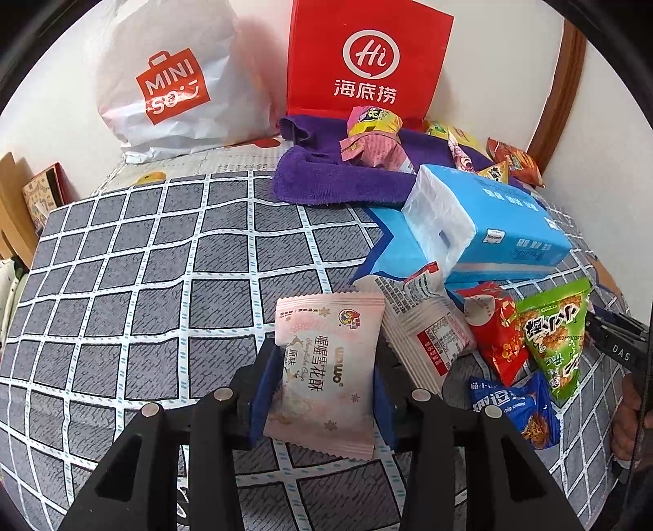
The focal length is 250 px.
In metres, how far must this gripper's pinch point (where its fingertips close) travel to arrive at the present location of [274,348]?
0.034

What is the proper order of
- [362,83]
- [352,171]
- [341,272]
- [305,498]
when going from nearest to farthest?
[305,498]
[341,272]
[352,171]
[362,83]

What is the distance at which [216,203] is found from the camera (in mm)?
192

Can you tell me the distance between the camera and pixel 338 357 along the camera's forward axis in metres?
0.095

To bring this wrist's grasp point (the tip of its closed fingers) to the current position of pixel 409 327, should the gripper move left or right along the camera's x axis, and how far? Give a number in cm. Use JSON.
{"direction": "right", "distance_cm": 4.1}

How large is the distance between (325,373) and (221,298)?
3.05 inches

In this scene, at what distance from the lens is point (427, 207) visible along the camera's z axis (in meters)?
0.174

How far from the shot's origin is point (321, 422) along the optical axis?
89 millimetres

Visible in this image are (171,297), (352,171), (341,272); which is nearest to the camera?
(171,297)

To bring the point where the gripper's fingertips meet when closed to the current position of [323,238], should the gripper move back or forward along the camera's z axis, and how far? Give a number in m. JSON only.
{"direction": "forward", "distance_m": 0.048}

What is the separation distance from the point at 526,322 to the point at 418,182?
5.46 inches

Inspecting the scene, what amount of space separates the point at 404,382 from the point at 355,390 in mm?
20

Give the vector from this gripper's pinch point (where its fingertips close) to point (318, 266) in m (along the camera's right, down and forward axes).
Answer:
(-0.001, -0.046, 0.030)

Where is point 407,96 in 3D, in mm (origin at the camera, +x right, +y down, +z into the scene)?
(132, -288, 291)

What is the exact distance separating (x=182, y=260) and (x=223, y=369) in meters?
0.084

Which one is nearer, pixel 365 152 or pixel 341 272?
pixel 341 272

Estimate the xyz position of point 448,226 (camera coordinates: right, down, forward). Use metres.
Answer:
(0.086, -0.039, 0.151)

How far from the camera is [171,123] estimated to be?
0.236 meters

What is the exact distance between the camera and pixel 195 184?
0.658 feet

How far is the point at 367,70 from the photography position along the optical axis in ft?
0.848

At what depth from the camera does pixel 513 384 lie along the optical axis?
0.376 ft

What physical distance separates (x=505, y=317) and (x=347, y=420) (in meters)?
0.107

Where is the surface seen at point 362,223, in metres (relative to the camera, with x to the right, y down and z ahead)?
(0.033, -0.048, 0.196)

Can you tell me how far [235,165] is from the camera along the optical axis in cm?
25.5

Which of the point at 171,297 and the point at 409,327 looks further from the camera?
the point at 171,297

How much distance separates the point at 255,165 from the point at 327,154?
8.9 centimetres
